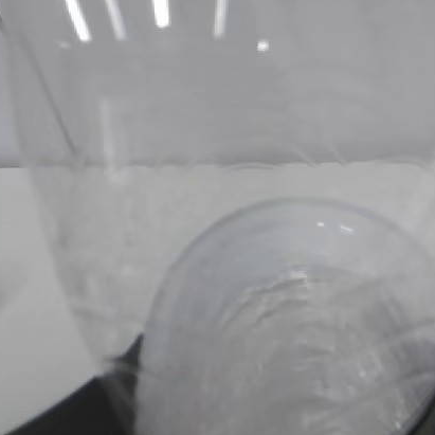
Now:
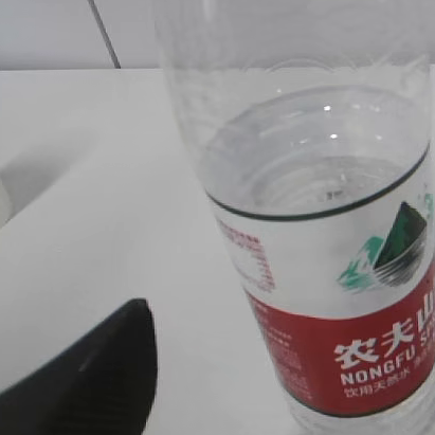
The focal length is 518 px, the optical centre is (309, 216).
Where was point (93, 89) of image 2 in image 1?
[44, 193]
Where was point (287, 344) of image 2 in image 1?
out of view
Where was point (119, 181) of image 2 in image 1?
[55, 326]
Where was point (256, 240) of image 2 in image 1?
out of view
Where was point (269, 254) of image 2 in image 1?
out of view
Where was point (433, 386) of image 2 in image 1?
out of view
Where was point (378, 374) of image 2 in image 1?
out of view
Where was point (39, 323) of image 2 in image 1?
out of view
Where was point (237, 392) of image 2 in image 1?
out of view
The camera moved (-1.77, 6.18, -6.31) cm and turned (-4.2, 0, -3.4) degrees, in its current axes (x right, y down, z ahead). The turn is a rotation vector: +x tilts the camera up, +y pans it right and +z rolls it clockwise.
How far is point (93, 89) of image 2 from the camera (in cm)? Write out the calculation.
In image 1: (44, 193)
Lens distortion: small
Without the rotation = (44, 193) rotated by (4.2, 0, 3.4) degrees = (45, 139)
Shift in y = 139 - 89 = 50 px
Pixels from centre = 139 - 216 = -77 px
Depth = (focal length * move down - pixels from centre * move ahead) / shift = (518 * 6.18 - (-77) * (-6.31)) / 50 = (3201.24 - 485.87) / 50 = 2715.37 / 50 = 54.3 cm
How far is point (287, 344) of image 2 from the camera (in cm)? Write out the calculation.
In image 1: out of view, so can't triangulate
Depth by eye ≈ 16.0 cm
